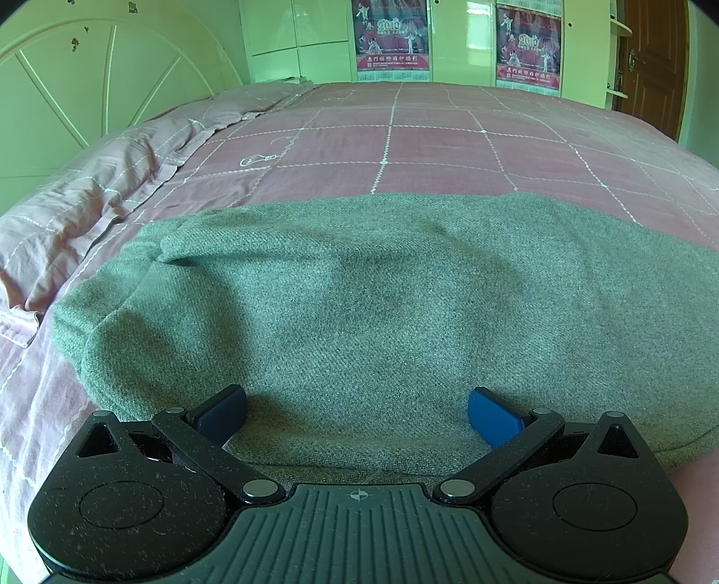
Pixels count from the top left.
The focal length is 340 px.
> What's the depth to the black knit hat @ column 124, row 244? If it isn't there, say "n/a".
n/a
> Which is further into the scene, the rumpled pink quilt @ column 90, row 210 or the point at column 459, row 320? If it isn't there, say "n/a".
Looks like the rumpled pink quilt @ column 90, row 210.
> how far is it the point at column 419, row 134 to the point at column 154, row 188
They're about 41.7 cm apart.
> Is there a pink checked bed in view? Reply YES or NO.
YES
> 40 cm: is the point at column 207, row 285 farther than that from the camera? Reply YES or NO.
NO
